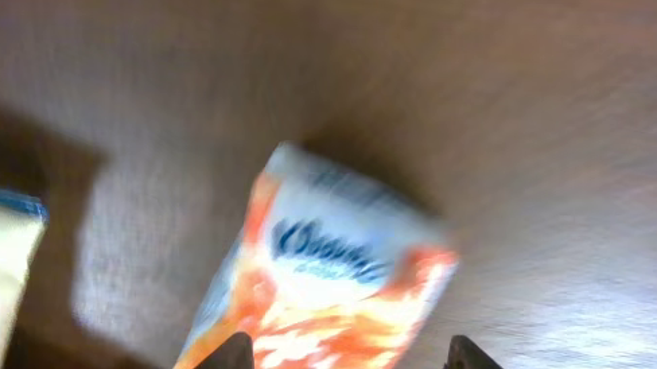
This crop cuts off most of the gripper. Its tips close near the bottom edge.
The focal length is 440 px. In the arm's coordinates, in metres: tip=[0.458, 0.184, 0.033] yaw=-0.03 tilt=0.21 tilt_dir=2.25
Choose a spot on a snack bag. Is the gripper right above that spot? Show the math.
Snack bag: at (331, 279)
Going straight down, the gripper lands at: (354, 324)
Error right in the image ≈ -0.004 m
Error up in the image ≈ 0.013 m
Image right, in the arm's axes = (cos(yaw), sin(yaw)) = (cos(-0.03), sin(-0.03)) = (1.000, -0.030)
Image up, in the arm's axes = (-sin(yaw), cos(yaw)) = (0.030, 1.000)
Move = error right · image right + error up · image up = -0.004 · (1.000, -0.030) + 0.013 · (0.030, 1.000) = (-0.004, 0.013) m
Goal = tip + move = (0.458, 0.184) + (-0.004, 0.013) = (0.454, 0.197) m
Distance to move = √((-0.004)² + 0.013²) = 0.014 m
Lined up (within 0.02 m)? 0.014 < 0.02, so yes
